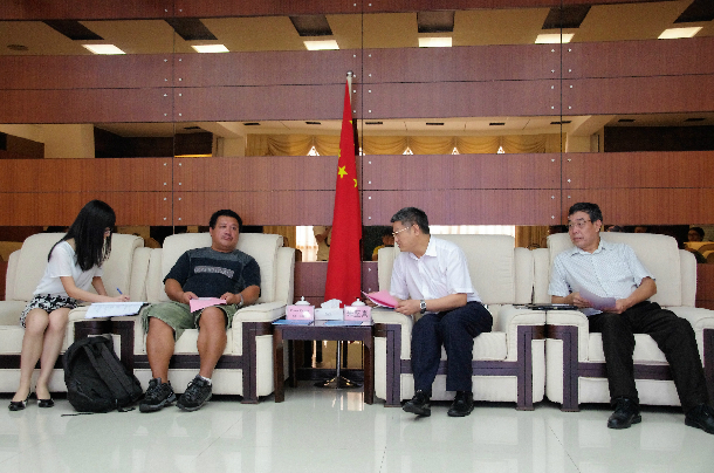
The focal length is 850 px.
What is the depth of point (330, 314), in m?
5.376
